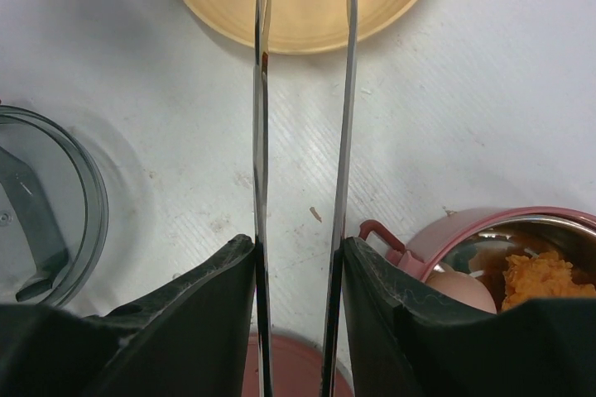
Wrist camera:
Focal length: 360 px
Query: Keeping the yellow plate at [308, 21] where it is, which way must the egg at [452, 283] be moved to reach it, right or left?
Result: left
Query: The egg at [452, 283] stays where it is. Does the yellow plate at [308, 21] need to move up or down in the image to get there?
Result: down
